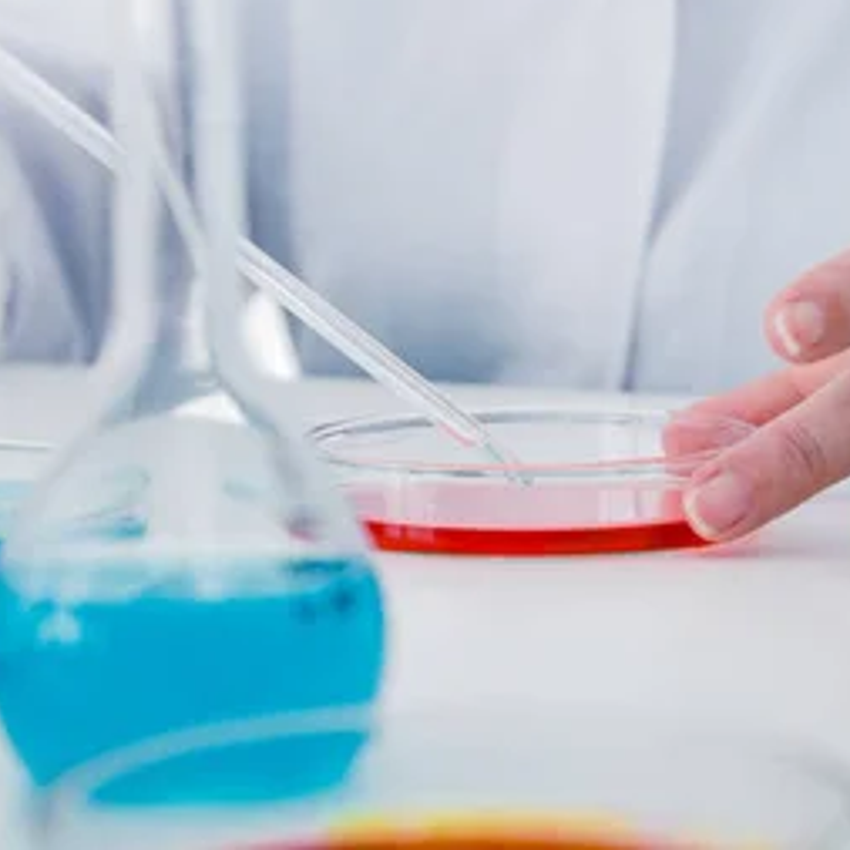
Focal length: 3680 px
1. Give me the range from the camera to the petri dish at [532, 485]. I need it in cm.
80.3 centimetres
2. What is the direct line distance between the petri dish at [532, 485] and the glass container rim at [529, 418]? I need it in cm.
10.3 centimetres
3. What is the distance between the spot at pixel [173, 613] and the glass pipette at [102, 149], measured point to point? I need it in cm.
21.9 centimetres
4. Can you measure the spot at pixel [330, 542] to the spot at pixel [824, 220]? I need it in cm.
55.5 centimetres
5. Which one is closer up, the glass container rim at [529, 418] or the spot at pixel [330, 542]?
the spot at pixel [330, 542]
